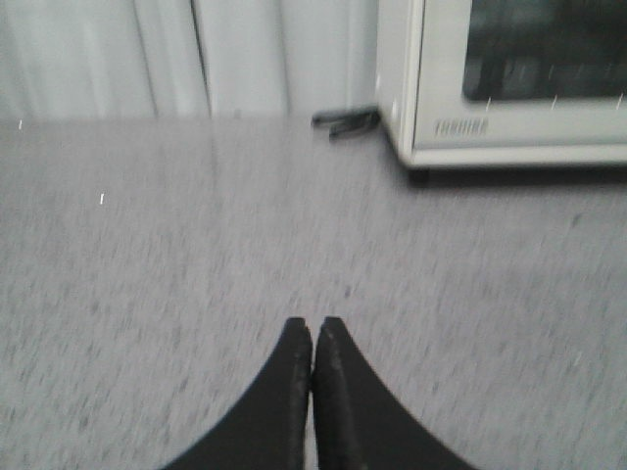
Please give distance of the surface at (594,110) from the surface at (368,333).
approximately 25.8cm
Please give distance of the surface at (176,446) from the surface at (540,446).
approximately 13.8cm
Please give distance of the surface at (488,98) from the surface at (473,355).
approximately 21.3cm
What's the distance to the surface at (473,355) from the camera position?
approximately 22.7cm
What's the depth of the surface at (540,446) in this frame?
approximately 18.3cm
